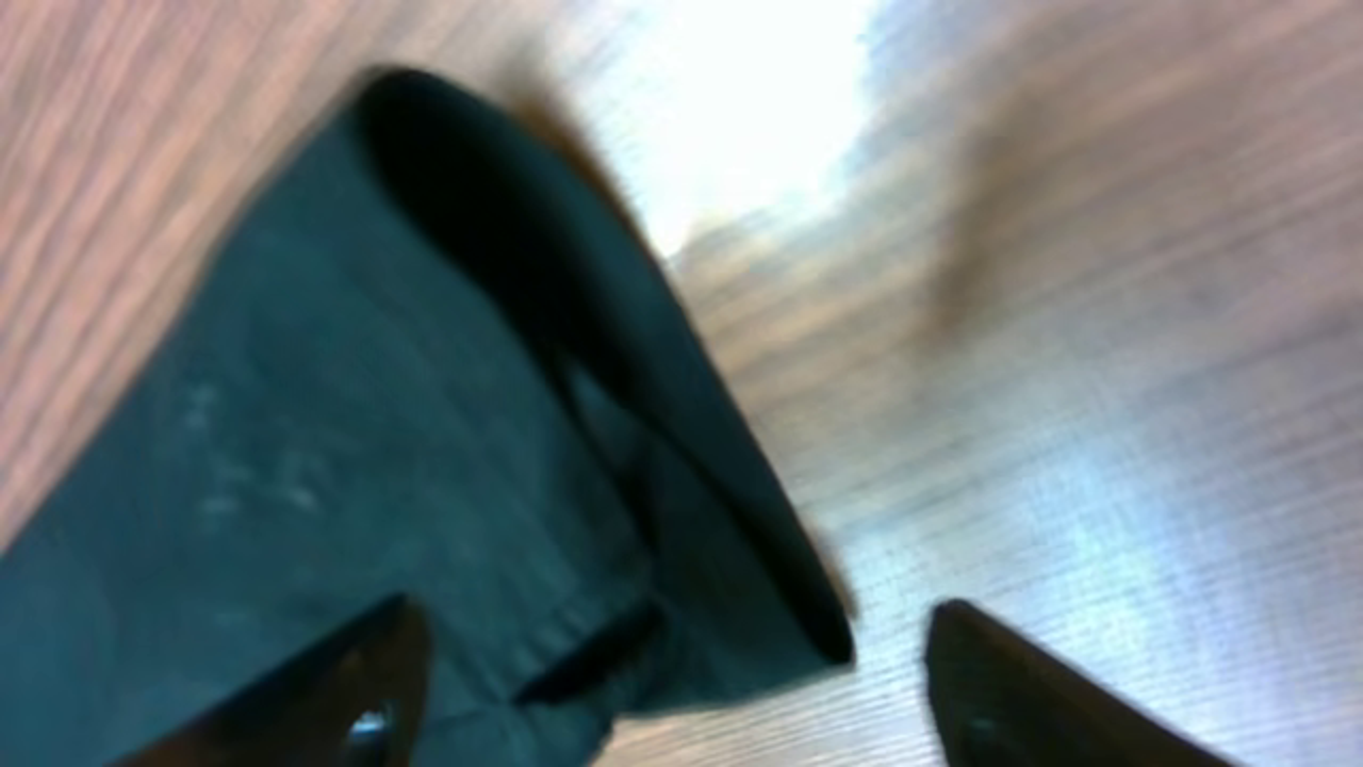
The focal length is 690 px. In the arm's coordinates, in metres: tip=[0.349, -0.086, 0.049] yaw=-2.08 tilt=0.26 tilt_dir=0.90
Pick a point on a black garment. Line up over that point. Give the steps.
Black garment: pixel (429, 418)
Going straight down, the gripper lands at: (745, 448)
Gap right in the image ≈ -0.073 m
Gap up in the image ≈ 0.000 m
Image right, in the arm's axes = (cos(yaw), sin(yaw)) = (cos(-2.08), sin(-2.08)) = (-0.487, -0.873)
Image up, in the arm's axes = (-sin(yaw), cos(yaw)) = (0.873, -0.487)
Move = gap right × image right + gap up × image up = -0.073 × (-0.487, -0.873) + 0.000 × (0.873, -0.487) = (0.036, 0.064) m
Goal = tip + move = (0.349, -0.086) + (0.036, 0.064) = (0.385, -0.022) m
Distance to move = √(0.036² + 0.064²) = 0.073 m
Lined up before the move (within 0.02 m)? 0.073 ≥ 0.02, so no
